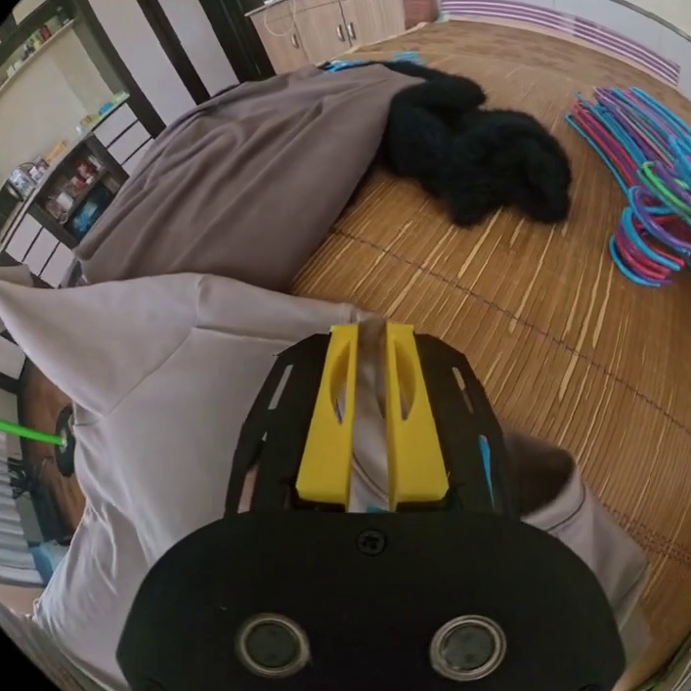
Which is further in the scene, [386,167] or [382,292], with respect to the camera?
[386,167]

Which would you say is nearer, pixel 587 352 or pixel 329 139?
pixel 587 352

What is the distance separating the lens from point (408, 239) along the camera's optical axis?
10.73 inches

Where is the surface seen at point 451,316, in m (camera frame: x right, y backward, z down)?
(0.094, -0.231, -0.026)

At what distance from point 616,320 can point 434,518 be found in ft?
0.942

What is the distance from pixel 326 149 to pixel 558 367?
0.344 metres

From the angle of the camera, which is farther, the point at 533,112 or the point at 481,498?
the point at 533,112

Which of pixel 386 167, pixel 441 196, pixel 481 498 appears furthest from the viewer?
pixel 386 167

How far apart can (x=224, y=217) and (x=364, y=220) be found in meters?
0.164

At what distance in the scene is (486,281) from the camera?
23.4 centimetres

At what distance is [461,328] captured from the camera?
0.225 metres

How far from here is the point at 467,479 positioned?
0.060 metres

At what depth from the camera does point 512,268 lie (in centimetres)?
23.1

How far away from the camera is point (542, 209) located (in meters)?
0.223

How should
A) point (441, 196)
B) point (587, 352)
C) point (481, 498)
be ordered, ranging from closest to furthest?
point (481, 498)
point (587, 352)
point (441, 196)

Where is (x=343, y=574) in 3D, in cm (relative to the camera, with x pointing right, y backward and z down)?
(-0.1, -4.2, 4.4)

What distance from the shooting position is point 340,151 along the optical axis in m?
0.278

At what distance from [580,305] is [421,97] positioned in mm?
333

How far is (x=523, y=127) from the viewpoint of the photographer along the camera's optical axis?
190mm

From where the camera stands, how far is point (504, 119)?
0.201 meters

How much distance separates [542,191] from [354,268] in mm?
219

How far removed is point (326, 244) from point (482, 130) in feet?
0.709

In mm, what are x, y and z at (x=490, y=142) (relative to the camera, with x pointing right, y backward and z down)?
(144, -206, -208)
